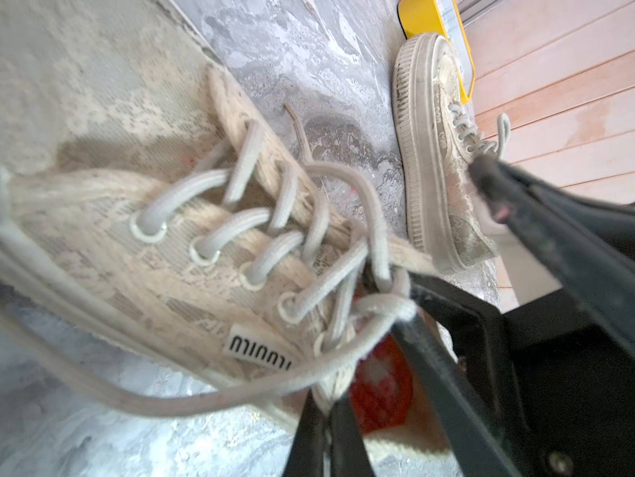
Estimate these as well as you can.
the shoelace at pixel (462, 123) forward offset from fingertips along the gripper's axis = 23 centimetres
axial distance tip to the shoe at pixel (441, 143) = 21 centimetres
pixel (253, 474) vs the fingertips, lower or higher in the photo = lower
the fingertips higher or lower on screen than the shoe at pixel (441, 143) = lower
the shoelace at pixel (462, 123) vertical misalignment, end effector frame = up 7 centimetres
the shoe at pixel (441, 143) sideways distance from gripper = right 11 centimetres
